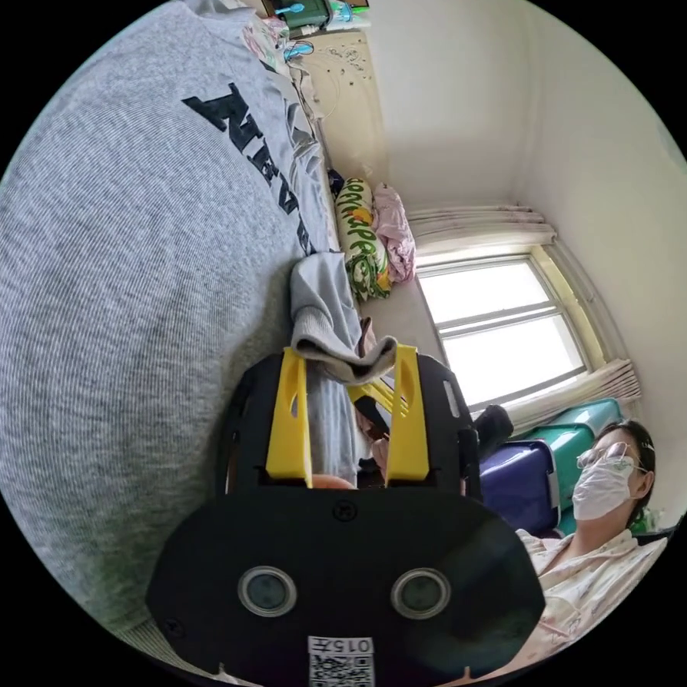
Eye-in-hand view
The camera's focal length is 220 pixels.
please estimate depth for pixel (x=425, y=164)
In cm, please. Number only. 196.7
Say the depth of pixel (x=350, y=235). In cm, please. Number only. 159.8
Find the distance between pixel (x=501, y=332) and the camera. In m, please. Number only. 1.994
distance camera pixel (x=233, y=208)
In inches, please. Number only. 6.8
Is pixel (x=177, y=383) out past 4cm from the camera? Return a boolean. true
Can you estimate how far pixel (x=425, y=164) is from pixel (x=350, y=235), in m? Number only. 1.646
